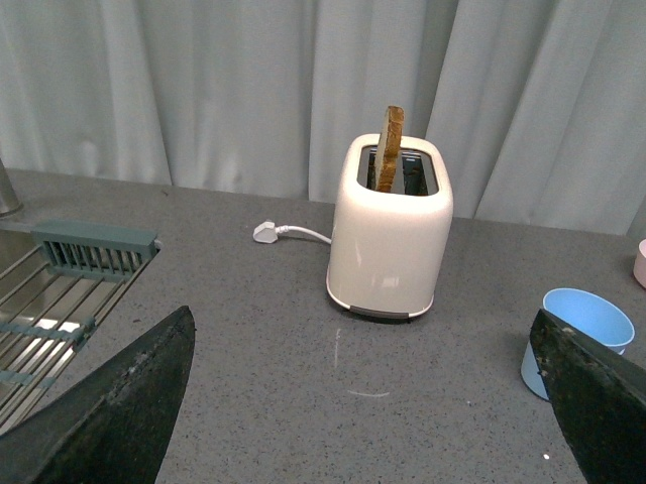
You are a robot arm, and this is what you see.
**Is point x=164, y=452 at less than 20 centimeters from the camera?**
yes

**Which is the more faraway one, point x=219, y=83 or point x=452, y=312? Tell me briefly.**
point x=219, y=83

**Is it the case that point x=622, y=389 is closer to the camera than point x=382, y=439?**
yes

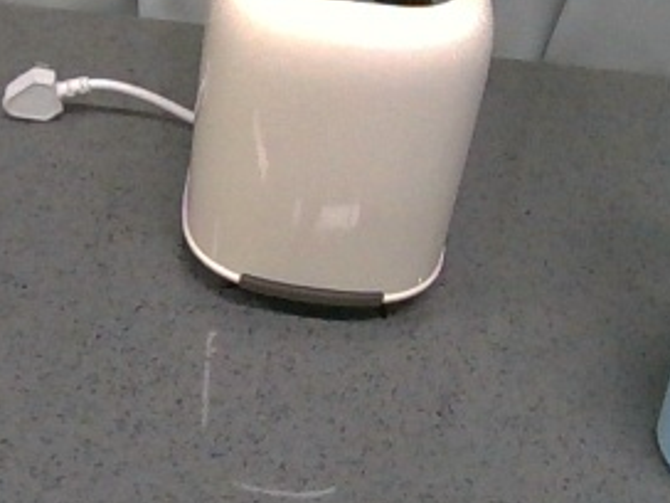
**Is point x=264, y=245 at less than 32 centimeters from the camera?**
no

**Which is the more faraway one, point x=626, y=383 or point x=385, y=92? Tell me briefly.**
point x=626, y=383

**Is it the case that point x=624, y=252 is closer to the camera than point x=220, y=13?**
no

